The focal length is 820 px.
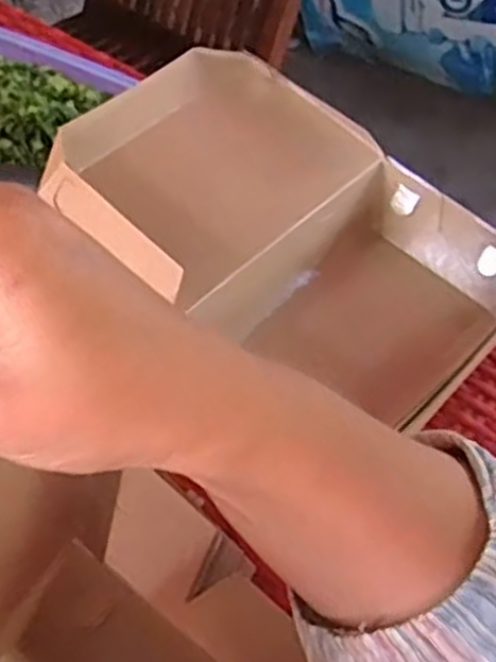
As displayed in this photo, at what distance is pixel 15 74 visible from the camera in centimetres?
56.6

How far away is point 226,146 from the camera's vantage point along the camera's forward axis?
0.48 metres

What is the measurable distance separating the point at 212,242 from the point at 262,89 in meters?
0.12

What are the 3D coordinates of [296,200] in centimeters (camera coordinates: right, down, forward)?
(2.8, -7.6, 47.0)

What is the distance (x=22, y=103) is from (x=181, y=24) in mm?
819

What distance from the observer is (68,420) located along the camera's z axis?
200 millimetres

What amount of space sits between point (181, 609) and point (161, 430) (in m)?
0.23

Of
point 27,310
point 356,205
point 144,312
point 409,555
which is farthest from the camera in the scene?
point 356,205

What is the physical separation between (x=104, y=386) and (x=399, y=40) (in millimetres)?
1769

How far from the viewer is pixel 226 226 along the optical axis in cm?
45.3

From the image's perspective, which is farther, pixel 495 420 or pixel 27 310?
pixel 495 420

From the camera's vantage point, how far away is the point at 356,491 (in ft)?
0.85

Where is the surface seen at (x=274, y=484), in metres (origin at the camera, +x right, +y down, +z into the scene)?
(0.008, 0.045, 0.245)

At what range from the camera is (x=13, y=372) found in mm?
192

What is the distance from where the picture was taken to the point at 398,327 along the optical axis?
48.9 centimetres

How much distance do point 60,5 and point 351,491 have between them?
164.4cm

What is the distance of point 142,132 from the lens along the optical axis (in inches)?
18.34

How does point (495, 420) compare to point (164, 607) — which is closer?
point (164, 607)

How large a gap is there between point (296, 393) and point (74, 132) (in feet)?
0.88

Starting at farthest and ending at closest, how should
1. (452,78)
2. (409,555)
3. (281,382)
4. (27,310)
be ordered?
(452,78), (409,555), (281,382), (27,310)

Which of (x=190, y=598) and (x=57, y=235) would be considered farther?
(x=190, y=598)

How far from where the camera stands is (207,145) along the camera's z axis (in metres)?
0.48

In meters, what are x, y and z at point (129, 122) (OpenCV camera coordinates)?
(-0.069, -0.121, 0.466)
